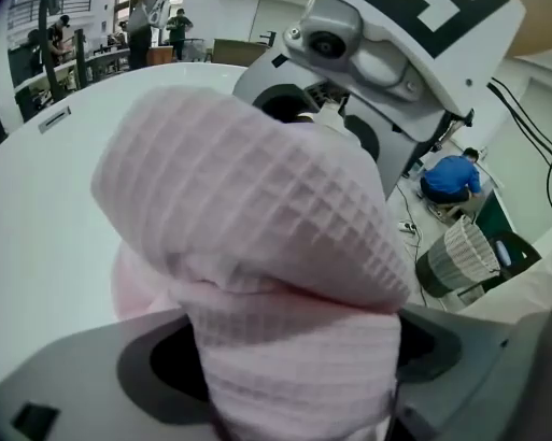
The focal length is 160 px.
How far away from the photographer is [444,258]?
0.572 m

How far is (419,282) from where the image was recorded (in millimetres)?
733

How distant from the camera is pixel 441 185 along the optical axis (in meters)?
1.174

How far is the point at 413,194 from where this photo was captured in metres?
1.533

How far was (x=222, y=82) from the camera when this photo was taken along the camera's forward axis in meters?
0.728

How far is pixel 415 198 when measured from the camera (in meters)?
1.474

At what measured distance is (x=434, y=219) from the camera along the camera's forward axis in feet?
4.202

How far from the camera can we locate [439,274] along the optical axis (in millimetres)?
600
